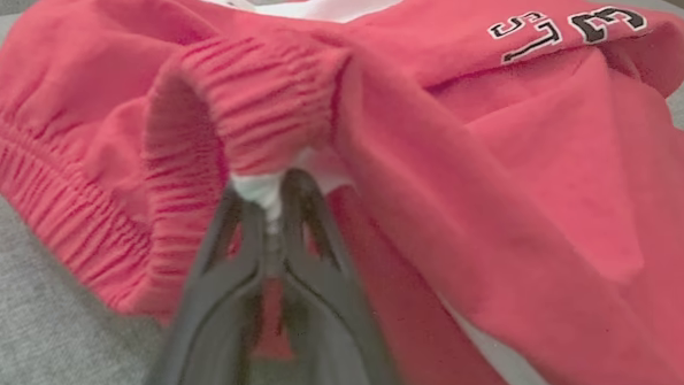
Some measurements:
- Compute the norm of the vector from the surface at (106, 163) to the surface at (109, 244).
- 0.8 inches
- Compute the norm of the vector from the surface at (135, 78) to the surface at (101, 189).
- 1.1 inches
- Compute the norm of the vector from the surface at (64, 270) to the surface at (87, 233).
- 1.0 inches
